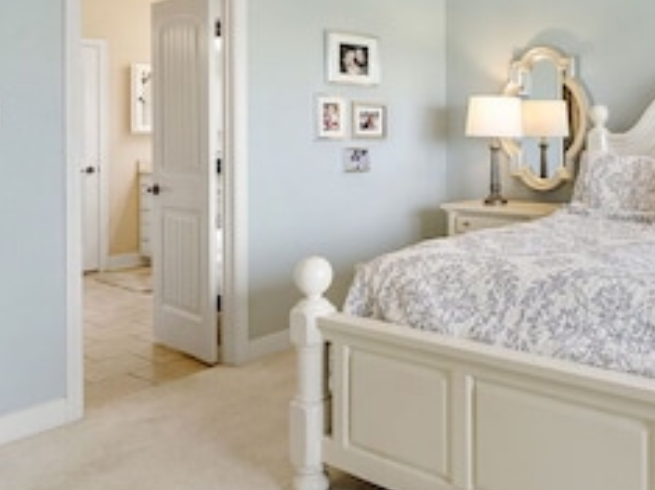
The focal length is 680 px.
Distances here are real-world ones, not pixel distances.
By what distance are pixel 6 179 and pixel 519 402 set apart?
7.80 ft

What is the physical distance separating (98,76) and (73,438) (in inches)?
169

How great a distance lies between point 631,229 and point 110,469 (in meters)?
2.25

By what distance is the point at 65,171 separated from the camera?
3.45m

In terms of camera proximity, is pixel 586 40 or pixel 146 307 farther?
pixel 146 307

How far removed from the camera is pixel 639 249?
2.31 metres

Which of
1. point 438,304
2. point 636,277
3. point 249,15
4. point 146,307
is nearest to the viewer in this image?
point 636,277

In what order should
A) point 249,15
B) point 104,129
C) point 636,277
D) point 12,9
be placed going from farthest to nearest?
point 104,129
point 249,15
point 12,9
point 636,277

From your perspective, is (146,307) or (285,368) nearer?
(285,368)

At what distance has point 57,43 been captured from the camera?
334 centimetres

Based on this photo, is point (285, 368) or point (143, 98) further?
point (143, 98)

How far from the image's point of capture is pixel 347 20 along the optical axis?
426 cm

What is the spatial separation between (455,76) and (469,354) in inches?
128

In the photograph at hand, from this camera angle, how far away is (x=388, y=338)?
2258 mm

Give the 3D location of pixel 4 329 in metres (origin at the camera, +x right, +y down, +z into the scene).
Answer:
(-1.20, 0.30, 3.41)

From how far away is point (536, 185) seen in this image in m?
4.29

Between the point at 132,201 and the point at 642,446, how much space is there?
6.34 m

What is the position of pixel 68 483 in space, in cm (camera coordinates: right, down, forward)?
(-82, 81, 300)

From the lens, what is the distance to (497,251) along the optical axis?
94.3 inches

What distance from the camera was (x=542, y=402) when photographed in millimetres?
1842

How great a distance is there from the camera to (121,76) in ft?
23.2

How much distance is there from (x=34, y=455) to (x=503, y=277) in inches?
82.1

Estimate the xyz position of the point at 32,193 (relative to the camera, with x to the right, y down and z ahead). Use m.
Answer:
(-1.14, -0.26, 3.39)
